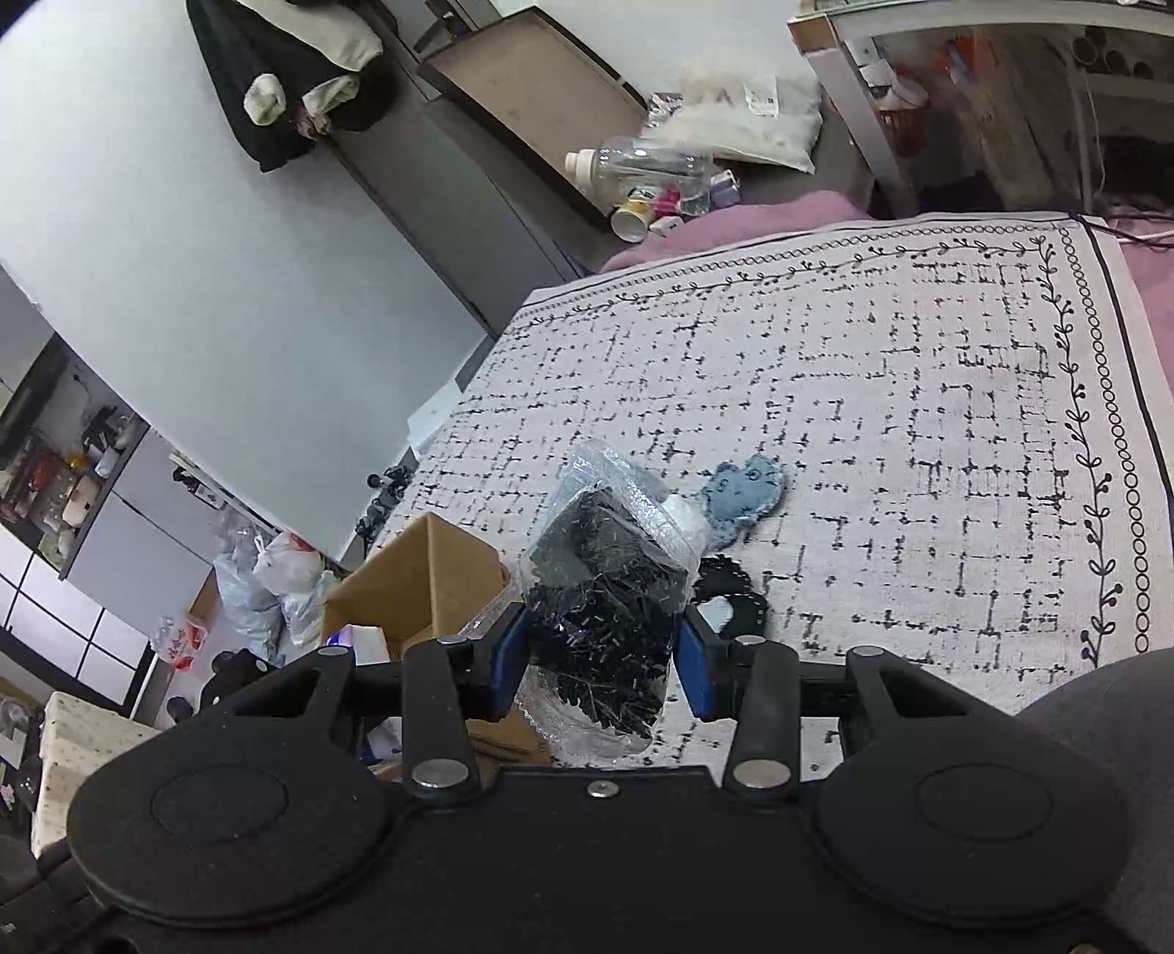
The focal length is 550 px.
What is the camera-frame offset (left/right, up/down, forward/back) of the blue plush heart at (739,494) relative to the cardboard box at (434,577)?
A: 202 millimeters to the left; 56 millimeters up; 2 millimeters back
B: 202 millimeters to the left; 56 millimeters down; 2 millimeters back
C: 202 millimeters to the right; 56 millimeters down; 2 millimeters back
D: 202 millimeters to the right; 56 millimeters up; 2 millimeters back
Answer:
D
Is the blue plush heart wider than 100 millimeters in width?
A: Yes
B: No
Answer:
B
